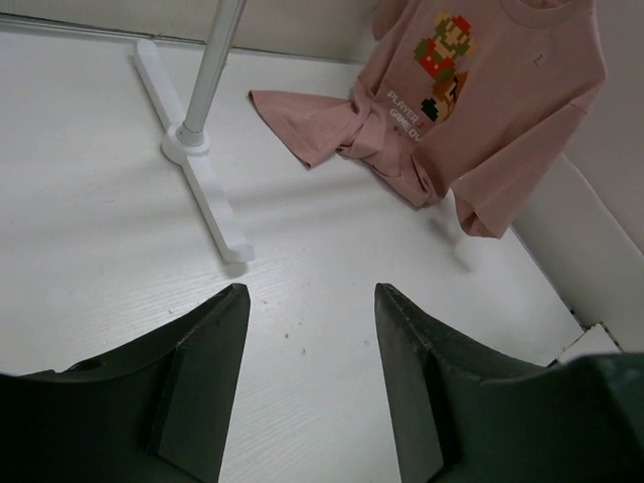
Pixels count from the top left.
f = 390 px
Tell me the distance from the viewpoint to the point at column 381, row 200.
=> 65.8 centimetres.
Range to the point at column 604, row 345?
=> 73.3 centimetres.
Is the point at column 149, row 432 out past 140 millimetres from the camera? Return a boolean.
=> false
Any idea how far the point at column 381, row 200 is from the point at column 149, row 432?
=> I'd say 61.2 centimetres.
